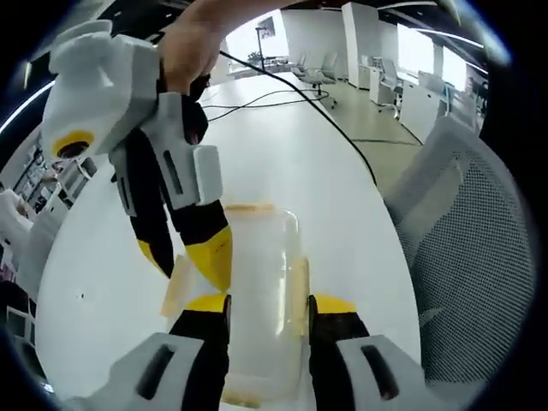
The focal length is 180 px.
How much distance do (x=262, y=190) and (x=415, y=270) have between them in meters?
0.279

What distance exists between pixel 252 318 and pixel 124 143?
0.206 m

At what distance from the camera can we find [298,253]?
220 millimetres

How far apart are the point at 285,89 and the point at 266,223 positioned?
2.714 ft

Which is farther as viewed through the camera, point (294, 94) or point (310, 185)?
point (294, 94)

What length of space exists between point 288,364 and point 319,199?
0.230 metres

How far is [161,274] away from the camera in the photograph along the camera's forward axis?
8.70 inches

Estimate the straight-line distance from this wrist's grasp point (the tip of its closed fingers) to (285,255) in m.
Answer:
0.099

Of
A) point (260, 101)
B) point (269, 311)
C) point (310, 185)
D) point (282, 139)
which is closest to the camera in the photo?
point (269, 311)

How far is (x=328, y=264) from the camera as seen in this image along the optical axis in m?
0.204

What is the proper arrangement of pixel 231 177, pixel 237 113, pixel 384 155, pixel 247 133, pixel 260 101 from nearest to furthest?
pixel 231 177
pixel 247 133
pixel 237 113
pixel 260 101
pixel 384 155

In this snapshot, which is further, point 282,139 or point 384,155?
point 384,155

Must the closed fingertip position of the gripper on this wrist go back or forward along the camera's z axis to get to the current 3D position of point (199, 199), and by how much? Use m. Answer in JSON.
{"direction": "back", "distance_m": 0.031}

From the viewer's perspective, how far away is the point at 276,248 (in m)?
0.229

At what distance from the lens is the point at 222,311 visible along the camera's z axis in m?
0.080

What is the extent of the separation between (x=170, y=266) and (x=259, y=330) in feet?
0.369

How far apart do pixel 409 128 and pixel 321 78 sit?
158.3 cm

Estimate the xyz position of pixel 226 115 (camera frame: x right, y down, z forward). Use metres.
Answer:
(-0.171, -0.366, 0.602)

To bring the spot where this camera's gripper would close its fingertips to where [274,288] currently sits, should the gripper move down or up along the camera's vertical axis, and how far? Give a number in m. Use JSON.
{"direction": "down", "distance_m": 0.037}

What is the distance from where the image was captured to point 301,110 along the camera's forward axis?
0.526 metres

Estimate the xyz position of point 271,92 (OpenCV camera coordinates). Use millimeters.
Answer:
(-3, -582, 750)

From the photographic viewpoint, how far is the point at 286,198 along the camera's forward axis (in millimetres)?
282

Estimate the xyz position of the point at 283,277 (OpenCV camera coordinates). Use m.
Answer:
(0.014, 0.077, 0.202)

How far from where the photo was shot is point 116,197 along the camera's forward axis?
1.276 feet

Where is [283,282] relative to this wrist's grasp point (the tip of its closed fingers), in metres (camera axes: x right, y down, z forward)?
(0.017, 0.031, 0.074)

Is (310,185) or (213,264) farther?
(310,185)

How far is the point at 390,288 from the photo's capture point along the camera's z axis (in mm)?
168
